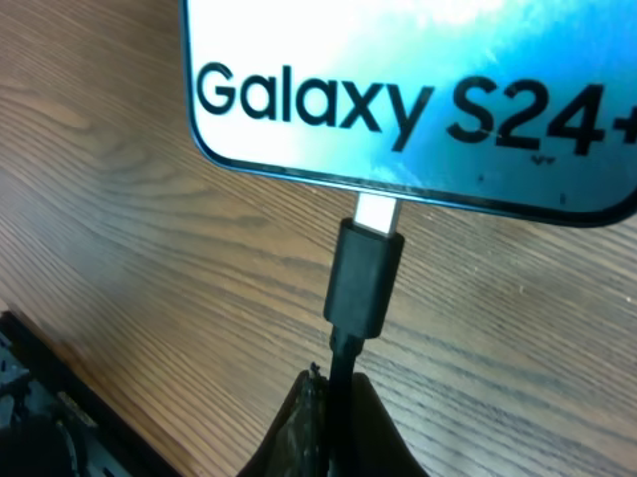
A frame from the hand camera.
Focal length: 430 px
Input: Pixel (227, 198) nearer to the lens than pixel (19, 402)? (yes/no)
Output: Yes
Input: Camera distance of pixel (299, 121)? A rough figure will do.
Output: 7 centimetres
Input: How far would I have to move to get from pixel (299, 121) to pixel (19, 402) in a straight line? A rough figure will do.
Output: 42 centimetres
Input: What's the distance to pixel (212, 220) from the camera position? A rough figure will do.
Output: 29 centimetres
